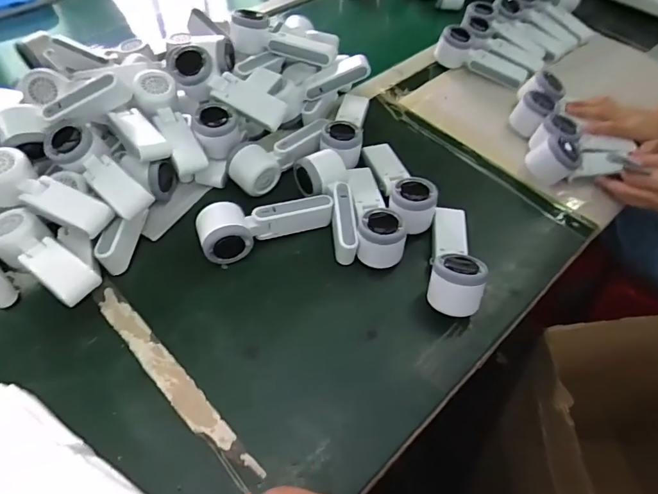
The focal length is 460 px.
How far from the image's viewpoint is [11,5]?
929mm

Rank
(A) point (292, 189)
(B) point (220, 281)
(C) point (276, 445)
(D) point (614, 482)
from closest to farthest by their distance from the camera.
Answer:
(C) point (276, 445) → (B) point (220, 281) → (A) point (292, 189) → (D) point (614, 482)

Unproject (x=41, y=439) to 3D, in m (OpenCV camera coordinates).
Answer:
(-0.254, 0.170, 0.405)

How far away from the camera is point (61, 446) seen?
15.42 inches

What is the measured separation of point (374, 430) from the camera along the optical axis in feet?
1.46

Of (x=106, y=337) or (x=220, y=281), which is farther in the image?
(x=220, y=281)

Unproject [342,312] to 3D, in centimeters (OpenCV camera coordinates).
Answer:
(1.6, 7.5, 52.1)

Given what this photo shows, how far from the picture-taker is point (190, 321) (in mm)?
511

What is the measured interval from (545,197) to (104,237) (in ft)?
1.94

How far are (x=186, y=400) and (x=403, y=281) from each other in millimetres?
273

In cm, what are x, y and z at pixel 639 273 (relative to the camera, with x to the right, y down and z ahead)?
(52.8, 4.5, 78.0)

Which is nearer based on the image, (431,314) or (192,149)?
(431,314)

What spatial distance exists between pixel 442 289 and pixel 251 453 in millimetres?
256

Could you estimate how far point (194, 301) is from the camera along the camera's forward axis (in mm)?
527

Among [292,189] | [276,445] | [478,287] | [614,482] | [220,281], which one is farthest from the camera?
[614,482]

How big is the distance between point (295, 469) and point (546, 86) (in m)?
0.65

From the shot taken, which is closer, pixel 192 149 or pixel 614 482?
pixel 192 149

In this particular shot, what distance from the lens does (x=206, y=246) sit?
1.736ft

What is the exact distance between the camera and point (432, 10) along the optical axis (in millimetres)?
996

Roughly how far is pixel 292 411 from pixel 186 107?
440 millimetres

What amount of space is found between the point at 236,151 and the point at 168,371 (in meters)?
0.29

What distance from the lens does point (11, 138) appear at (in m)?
0.55

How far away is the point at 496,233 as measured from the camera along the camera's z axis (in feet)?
2.08
